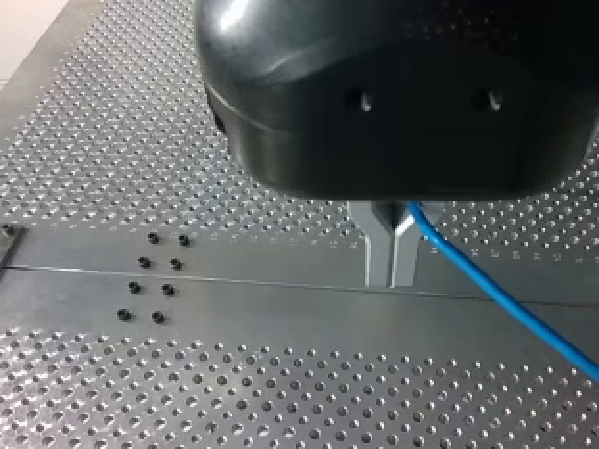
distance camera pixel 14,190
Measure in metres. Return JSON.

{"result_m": 0.644}

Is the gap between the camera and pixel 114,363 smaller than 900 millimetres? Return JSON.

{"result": true}

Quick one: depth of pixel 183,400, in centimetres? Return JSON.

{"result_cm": 47.2}

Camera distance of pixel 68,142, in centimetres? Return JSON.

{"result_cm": 69.4}

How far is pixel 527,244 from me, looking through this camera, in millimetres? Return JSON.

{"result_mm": 565}

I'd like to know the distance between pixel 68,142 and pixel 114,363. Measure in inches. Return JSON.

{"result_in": 12.0}

